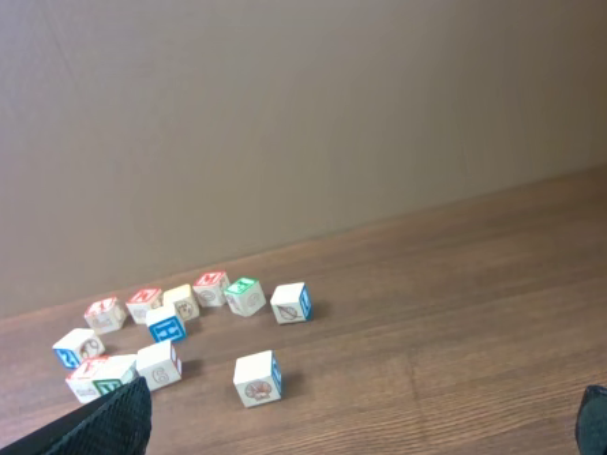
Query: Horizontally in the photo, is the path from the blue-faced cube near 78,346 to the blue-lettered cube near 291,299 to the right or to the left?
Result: right
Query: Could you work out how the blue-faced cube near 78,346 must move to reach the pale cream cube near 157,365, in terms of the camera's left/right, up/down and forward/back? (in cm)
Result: 11.0 to the right, 0.3 down and 5.9 back
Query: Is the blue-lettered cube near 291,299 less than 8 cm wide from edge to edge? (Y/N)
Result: Y
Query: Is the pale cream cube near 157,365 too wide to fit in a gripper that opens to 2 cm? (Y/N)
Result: Y
